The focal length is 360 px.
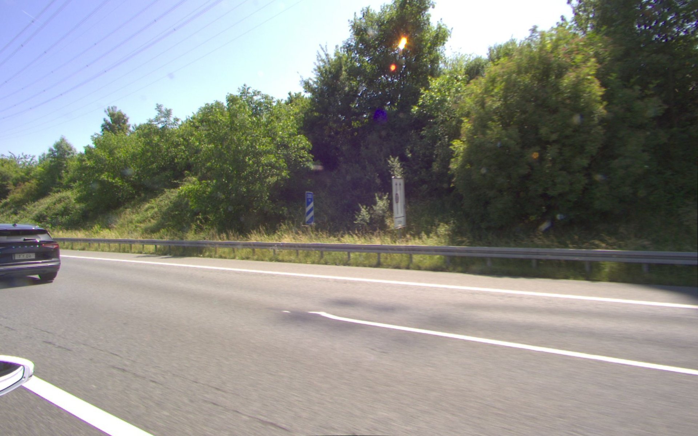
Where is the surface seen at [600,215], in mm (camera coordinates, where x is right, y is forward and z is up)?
(9490, 13515, 342)

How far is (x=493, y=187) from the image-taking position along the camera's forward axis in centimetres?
1488

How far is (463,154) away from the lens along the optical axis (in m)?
15.8

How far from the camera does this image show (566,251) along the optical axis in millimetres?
10429

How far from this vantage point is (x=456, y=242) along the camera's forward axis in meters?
13.3

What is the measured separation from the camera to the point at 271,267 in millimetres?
13129

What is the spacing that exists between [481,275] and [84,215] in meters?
40.2

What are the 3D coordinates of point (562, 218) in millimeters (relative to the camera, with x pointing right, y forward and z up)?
(8433, 14112, 244)

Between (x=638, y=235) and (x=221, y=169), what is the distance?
19878 mm

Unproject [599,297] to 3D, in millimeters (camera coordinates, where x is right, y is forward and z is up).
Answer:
(5256, 7508, -1472)

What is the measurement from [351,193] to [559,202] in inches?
385

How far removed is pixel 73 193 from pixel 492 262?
145ft

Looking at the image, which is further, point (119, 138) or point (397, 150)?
point (119, 138)

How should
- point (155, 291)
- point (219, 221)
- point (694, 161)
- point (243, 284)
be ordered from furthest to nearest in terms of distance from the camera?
point (219, 221)
point (694, 161)
point (243, 284)
point (155, 291)

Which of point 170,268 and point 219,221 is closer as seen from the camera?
point 170,268

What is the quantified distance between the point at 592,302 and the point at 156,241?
70.2ft

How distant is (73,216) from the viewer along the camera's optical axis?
3537 cm

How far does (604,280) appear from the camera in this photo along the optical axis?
9.70 meters

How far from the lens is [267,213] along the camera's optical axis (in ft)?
75.8

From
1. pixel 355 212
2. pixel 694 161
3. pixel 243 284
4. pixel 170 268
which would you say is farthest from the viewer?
pixel 355 212

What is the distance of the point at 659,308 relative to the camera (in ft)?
21.3

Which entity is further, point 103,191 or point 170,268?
point 103,191

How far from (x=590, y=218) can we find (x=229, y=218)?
2058 centimetres
